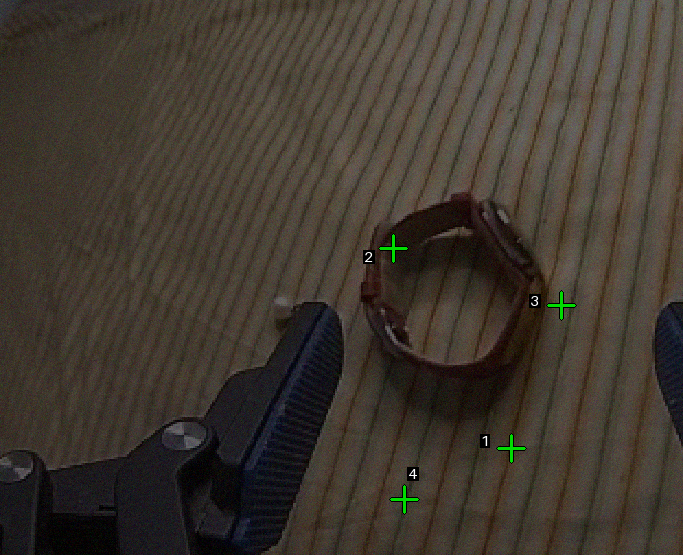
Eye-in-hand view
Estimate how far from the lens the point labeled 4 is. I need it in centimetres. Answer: 19.0 centimetres
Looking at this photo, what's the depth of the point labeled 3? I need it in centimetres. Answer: 18.8 centimetres
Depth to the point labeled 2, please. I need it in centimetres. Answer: 21.0 centimetres
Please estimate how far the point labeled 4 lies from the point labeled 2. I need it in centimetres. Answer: 8.4 centimetres
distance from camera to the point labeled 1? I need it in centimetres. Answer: 18.0 centimetres
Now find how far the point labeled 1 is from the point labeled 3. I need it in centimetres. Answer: 4.8 centimetres
